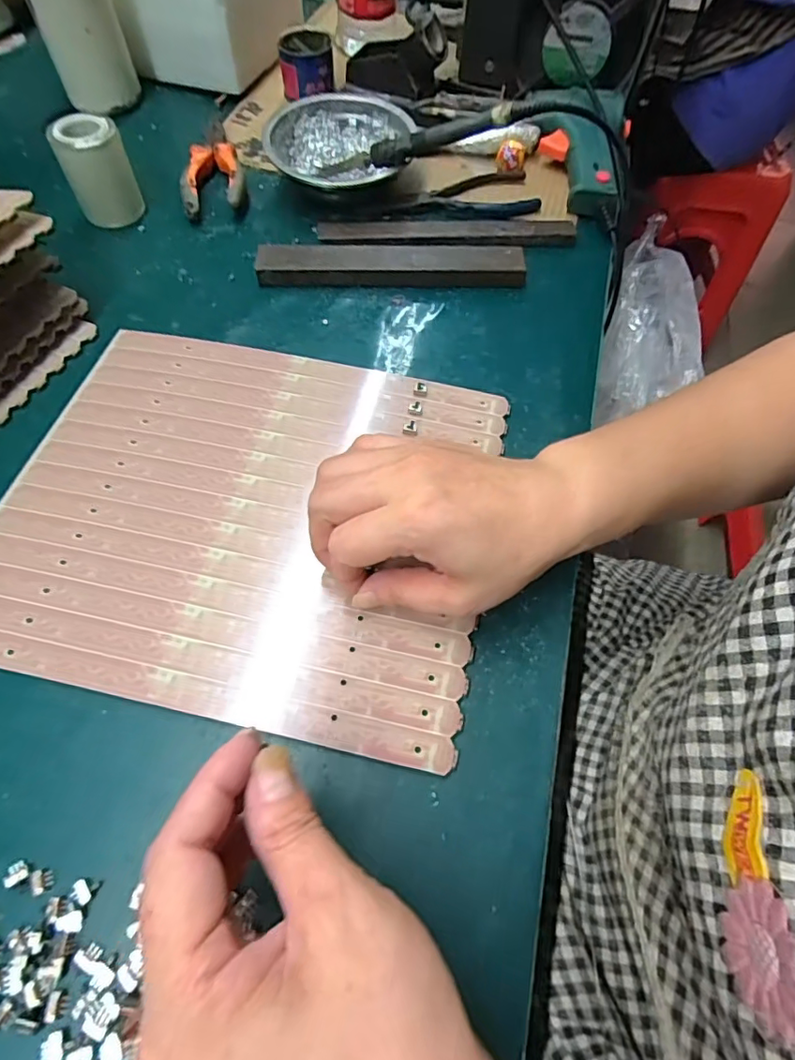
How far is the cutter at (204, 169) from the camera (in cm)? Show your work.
Opposite edges: (219, 123), (192, 222)
Physical size across the line of sight ≈ 8.9 cm
Size in the image = sqrt((219 - 192)^2 + (222 - 123)^2) = 103 px
Focal length ≈ 530 px
Distance from the camera = focal length * physical size / size in the image = 530 * 8.9 / 103 = 45.8 cm
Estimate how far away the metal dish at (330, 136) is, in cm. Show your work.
Opposite edges: (264, 130), (415, 130)
Physical size across the line of sight ≈ 13.0 cm
Size in the image = 415 - 264 = 151 px
Distance from the camera = focal length * physical size / size in the image = 530 * 13.0 / 151 = 45.6 cm
